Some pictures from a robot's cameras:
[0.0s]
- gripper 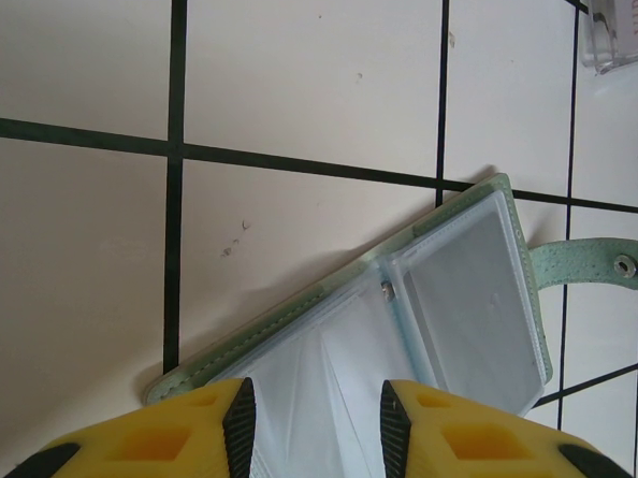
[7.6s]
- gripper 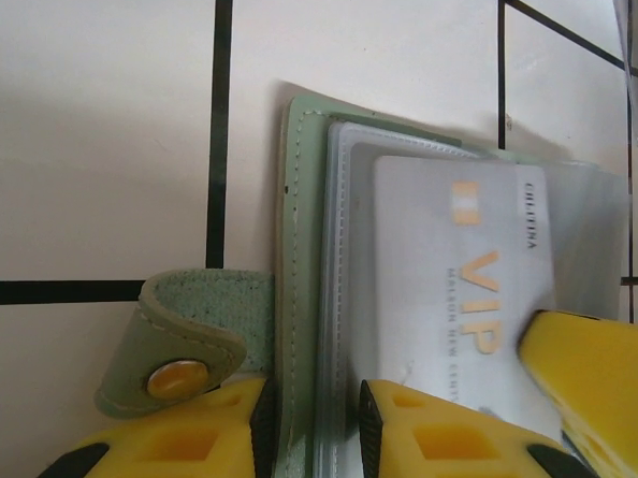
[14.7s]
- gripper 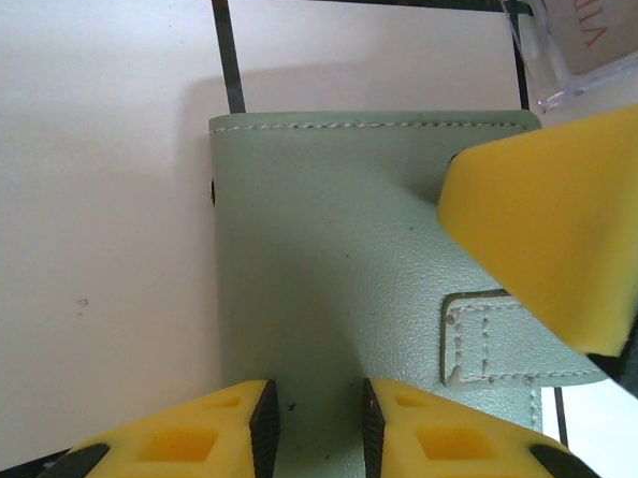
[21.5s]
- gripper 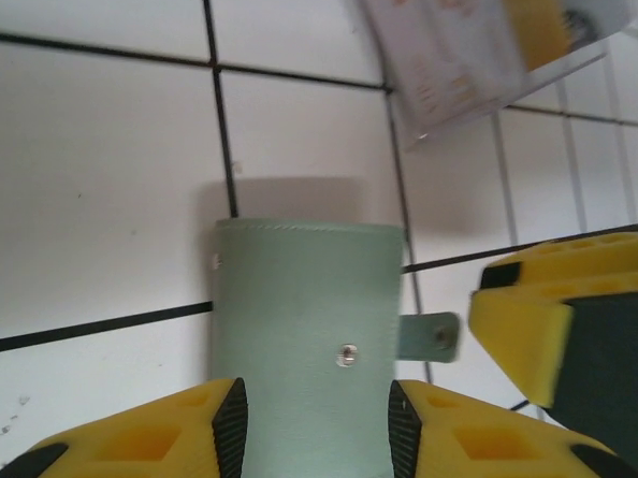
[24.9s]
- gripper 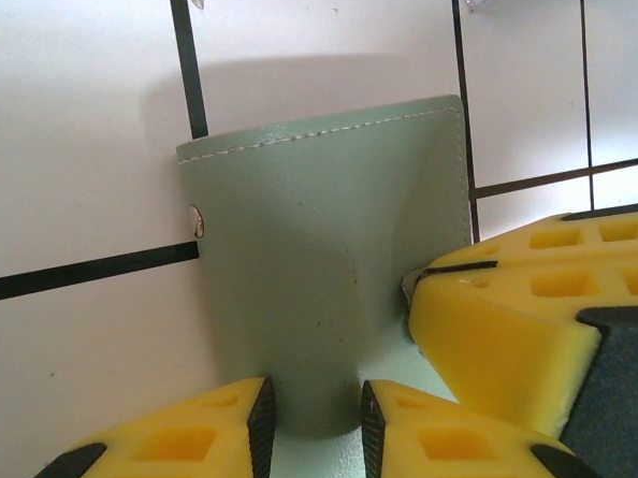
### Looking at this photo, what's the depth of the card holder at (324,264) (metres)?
0.087 m

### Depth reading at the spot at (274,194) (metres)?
0.081 m

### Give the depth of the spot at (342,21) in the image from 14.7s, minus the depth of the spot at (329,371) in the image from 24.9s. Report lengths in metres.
0.023 m

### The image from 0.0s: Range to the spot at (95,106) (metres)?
0.097 m

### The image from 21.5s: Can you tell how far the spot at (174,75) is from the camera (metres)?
0.170 m

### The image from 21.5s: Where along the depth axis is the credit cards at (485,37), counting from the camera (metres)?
0.215 m

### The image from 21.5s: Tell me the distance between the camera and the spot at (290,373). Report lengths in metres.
0.159 m

